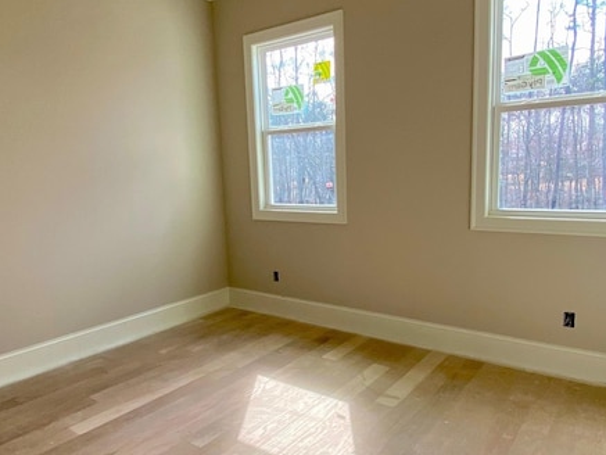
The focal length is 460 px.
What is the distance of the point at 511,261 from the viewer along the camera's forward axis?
9.51ft

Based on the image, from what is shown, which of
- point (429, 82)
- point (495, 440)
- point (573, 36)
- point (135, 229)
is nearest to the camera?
point (495, 440)

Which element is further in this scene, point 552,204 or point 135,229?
point 135,229

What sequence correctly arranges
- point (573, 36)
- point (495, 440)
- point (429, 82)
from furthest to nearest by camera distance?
point (429, 82) → point (573, 36) → point (495, 440)

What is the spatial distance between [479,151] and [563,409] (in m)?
1.56

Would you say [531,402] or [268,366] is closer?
[531,402]

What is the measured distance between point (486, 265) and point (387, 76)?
1.46 meters

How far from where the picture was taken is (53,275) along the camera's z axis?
320 cm

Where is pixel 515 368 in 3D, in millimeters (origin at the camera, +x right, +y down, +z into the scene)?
(1357, 900, 2898)

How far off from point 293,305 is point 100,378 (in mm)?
1638

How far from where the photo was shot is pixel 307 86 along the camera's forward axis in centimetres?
378

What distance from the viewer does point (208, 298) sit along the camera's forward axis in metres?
4.32

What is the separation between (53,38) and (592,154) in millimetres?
3466

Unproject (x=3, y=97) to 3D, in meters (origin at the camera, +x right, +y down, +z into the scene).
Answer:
(-1.87, -0.81, 2.91)

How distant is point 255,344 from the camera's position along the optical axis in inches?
137

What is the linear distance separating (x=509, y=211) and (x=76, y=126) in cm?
299

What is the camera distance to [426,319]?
3.29 m

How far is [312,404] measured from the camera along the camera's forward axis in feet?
8.38

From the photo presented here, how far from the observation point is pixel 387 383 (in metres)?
2.76

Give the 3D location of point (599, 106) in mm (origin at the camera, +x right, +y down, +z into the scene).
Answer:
(1654, -675, 2537)

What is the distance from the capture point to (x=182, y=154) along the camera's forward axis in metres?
4.01

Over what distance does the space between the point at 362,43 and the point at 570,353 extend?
247 centimetres

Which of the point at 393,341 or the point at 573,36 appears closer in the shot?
the point at 573,36
